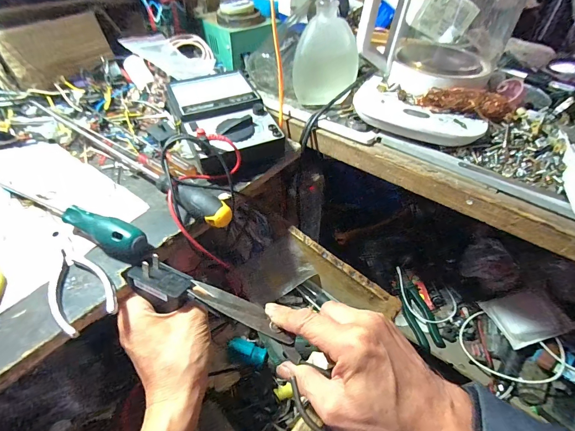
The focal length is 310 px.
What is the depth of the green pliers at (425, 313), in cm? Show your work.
Edge pixels: (398, 266), (443, 348)
Real size across the line of sight ≈ 19.8 cm
Size in the image = √((443 − 398)² + (348 − 266)²) = 94 px
Distance = focal length × real size ÷ size in the image = 310 × 19.8 ÷ 94 = 65.3 cm
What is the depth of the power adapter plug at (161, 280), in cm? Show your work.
Edge pixels: (131, 266), (178, 309)
Real size across the line of sight ≈ 5.9 cm
Size in the image = √((178 − 131)² + (309 − 266)²) = 64 px
Distance = focal length × real size ÷ size in the image = 310 × 5.9 ÷ 64 = 28.6 cm
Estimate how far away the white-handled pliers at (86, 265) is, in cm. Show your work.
Edge pixels: (66, 233), (66, 335)
Real size across the line of sight ≈ 9.2 cm
Size in the image = 335 − 233 = 102 px
Distance = focal length × real size ÷ size in the image = 310 × 9.2 ÷ 102 = 28.0 cm
